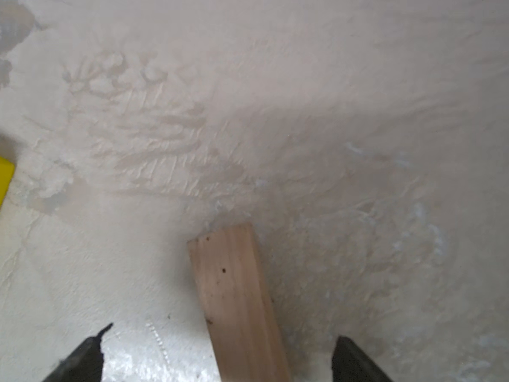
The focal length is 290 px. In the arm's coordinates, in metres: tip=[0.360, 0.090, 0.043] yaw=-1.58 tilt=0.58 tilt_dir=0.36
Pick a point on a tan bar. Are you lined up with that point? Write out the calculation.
Tan bar: pixel (245, 331)
Going straight down, the gripper lands at: (222, 344)
Gap right in the picture ≈ 0.008 m
Gap up in the picture ≈ 0.005 m
Picture right, in the arm's axes = (cos(yaw), sin(yaw)) = (cos(-1.58), sin(-1.58)) = (-0.009, -1.000)
Picture up, in the arm's axes = (-sin(yaw), cos(yaw)) = (1.000, -0.009)
Move = gap right · picture right + gap up · picture up = 0.008 · (-0.009, -1.000) + 0.005 · (1.000, -0.009) = (0.005, -0.008) m
Goal = tip + move = (0.360, 0.090) + (0.005, -0.008) = (0.365, 0.082) m
Length of the move = √(0.005² + (-0.008)²) = 0.009 m
Lined up (within 0.02 m)? 0.009 < 0.02, so yes
